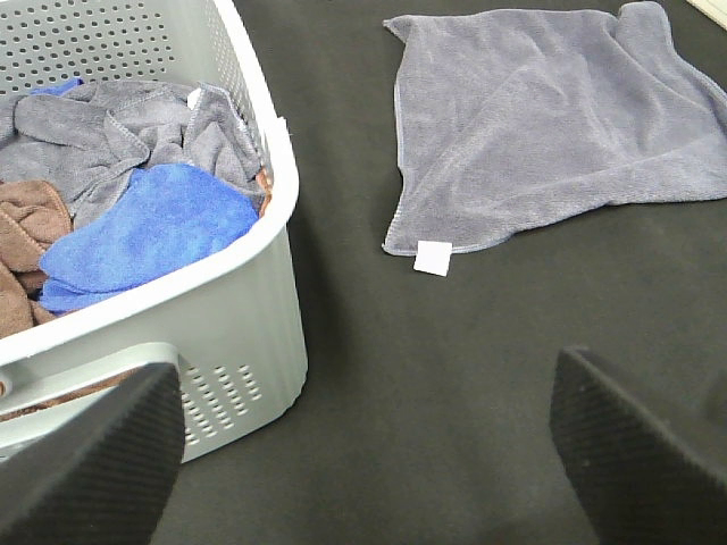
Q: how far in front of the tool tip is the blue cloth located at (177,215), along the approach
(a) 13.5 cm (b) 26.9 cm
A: (b)
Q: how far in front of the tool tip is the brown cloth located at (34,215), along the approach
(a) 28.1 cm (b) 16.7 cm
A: (a)
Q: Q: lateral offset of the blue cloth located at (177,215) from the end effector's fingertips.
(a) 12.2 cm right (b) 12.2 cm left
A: (b)
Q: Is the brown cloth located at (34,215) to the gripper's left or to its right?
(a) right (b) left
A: (b)
